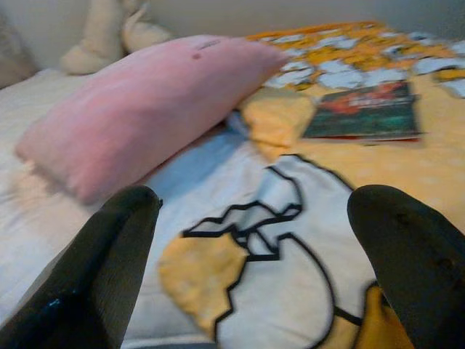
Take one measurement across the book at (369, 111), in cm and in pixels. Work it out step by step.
Actual size ≈ 13.9 cm
Endpoints: (316, 111), (413, 111)
Apparent size = 413 - 316 = 97 px
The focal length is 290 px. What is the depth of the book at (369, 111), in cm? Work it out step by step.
Depth = focal length × actual size / apparent size = 290 × 13.9 / 97 = 41.6 cm
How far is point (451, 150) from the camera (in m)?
0.318
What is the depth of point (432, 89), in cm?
53.1
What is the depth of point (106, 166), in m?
0.304
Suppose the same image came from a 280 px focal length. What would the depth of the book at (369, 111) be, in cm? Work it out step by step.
Depth = focal length × actual size / apparent size = 280 × 13.9 / 97 = 40.1 cm
